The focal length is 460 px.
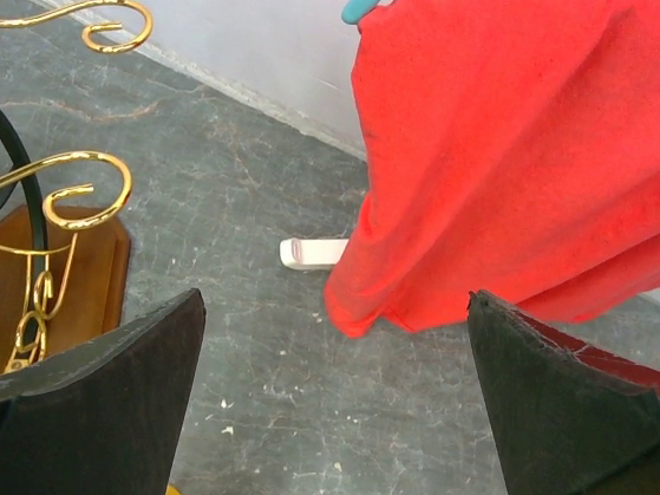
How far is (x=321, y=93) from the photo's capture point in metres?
0.523

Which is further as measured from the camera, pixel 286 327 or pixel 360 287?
pixel 286 327

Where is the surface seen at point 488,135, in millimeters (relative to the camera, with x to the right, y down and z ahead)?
(79, -56, 229)

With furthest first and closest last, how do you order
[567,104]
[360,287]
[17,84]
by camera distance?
[17,84] > [360,287] > [567,104]

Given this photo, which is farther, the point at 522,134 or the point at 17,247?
the point at 17,247

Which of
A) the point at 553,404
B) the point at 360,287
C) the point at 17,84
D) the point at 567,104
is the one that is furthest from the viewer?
the point at 17,84

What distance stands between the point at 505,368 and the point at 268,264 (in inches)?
16.27

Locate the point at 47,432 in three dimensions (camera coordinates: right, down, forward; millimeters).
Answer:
(-43, 28, 70)

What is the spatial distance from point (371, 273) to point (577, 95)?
0.168 m

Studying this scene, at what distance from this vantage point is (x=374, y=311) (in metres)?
0.444

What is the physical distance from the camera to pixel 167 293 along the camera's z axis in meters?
0.482

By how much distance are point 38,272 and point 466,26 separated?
441 mm

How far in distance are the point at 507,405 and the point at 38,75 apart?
2.114 ft

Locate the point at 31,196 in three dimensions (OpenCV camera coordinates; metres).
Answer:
(-0.263, -0.045, 0.409)

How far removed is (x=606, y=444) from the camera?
7.2 cm

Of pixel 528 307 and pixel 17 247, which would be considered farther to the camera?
pixel 17 247

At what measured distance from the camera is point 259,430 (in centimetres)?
44.5

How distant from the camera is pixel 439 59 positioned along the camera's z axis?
19.4 cm

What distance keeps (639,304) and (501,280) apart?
0.334 meters

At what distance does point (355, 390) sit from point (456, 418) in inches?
4.39

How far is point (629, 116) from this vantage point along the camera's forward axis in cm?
21.9

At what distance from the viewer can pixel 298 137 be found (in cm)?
58.4

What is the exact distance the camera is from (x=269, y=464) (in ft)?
1.425
